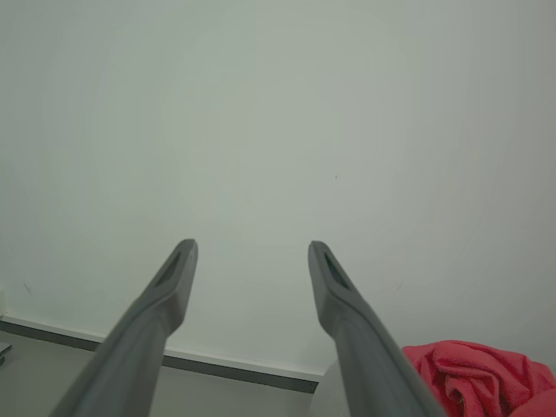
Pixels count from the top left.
farther from camera: the clothing at (472, 376) or the surface at (117, 150)?
surface at (117, 150)
Tell which is farther away: the surface at (548, 83) or the surface at (92, 194).
surface at (92, 194)
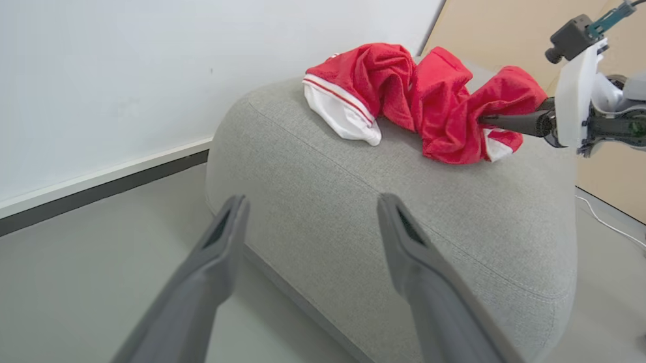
farther from camera: the surface at (285, 357) or the seat at (471, 221)?
surface at (285, 357)
Tell which is farther away: the surface at (169, 298) or the surface at (150, 171).
surface at (150, 171)
